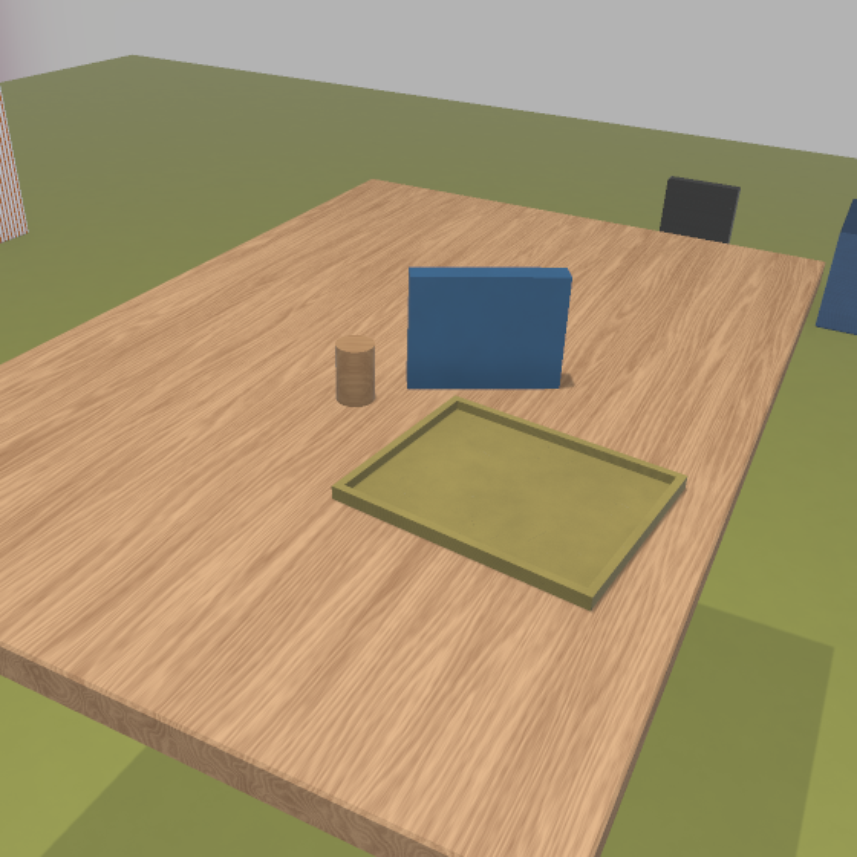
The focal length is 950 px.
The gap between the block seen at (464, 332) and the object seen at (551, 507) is 3.0 cm.
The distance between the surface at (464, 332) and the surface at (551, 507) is 18.9 cm.
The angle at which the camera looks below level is 31 degrees.
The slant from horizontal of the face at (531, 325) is 90 degrees.
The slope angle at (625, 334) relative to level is 0 degrees.
